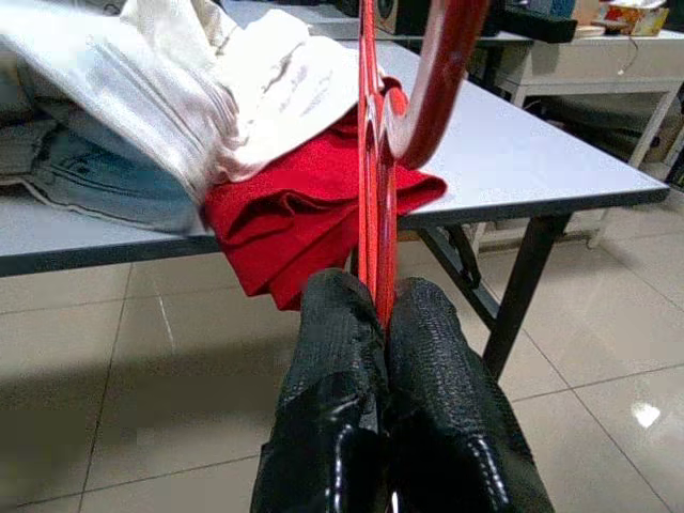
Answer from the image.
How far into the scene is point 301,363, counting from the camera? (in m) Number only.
0.065

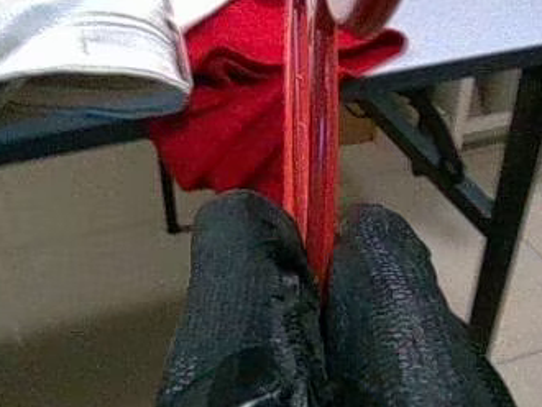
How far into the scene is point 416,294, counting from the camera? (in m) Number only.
0.070

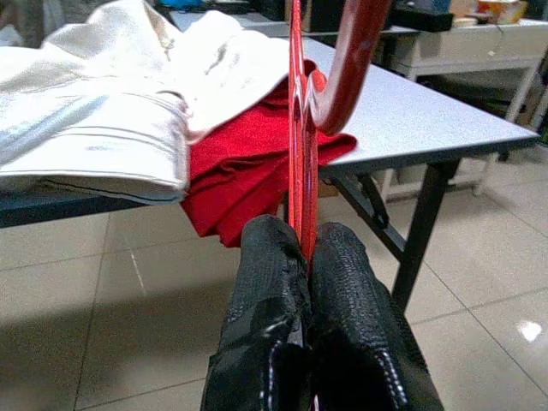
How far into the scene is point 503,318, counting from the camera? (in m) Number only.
0.963

